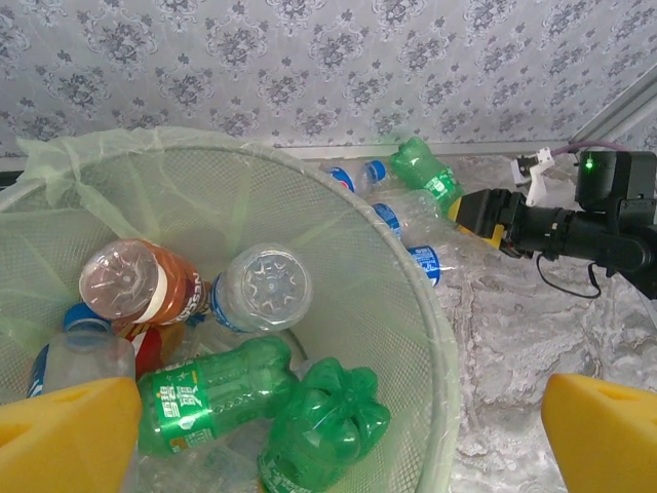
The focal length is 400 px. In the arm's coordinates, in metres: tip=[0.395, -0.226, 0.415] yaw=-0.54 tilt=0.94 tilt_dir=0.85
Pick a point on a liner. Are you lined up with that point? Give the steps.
Liner: at (62, 163)
Going straight down, the gripper lands at: (260, 436)
Offset right in the picture ≈ -0.125 m
Offset up in the picture ≈ 0.123 m
Picture right, in the arm's axes = (cos(yaw), sin(yaw)) = (cos(-0.54), sin(-0.54)) = (0.858, -0.514)
Picture up, in the arm's axes = (-sin(yaw), cos(yaw)) = (0.514, 0.858)
Move = offset right * picture right + offset up * picture up = -0.125 * (0.858, -0.514) + 0.123 * (0.514, 0.858) = (-0.044, 0.170) m
Target = tip + move = (0.395, -0.226) + (-0.044, 0.170) = (0.351, -0.056) m
Length of the move = sqrt((-0.044)^2 + 0.170^2) = 0.176 m
Lined up (within 0.02 m)? 0.176 >= 0.02, so no
